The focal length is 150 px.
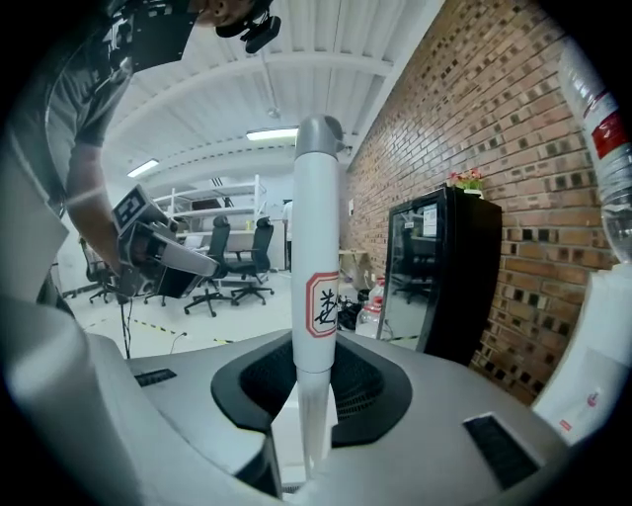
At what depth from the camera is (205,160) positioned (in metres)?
2.82

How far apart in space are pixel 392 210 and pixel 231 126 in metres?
3.17

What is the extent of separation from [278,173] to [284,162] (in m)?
0.69

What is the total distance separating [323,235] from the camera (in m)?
0.07

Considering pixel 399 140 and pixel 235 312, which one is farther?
pixel 235 312

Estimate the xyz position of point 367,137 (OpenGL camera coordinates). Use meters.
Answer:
(0.807, 1.749, -1.882)

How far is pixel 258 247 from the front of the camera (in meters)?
2.39

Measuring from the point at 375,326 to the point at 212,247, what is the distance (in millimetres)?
2239

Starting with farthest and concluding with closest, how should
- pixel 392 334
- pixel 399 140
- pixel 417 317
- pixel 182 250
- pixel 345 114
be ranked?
pixel 345 114 > pixel 399 140 > pixel 392 334 > pixel 417 317 > pixel 182 250

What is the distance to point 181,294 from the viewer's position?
191mm

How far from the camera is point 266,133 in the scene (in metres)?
1.90

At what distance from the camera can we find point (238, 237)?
2.87m

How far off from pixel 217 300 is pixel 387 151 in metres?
3.06

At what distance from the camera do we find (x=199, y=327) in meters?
1.29

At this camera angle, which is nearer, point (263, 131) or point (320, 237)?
point (320, 237)

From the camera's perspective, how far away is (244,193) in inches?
114.25

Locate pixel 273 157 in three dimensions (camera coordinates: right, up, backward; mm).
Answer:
(-918, 2079, -2894)
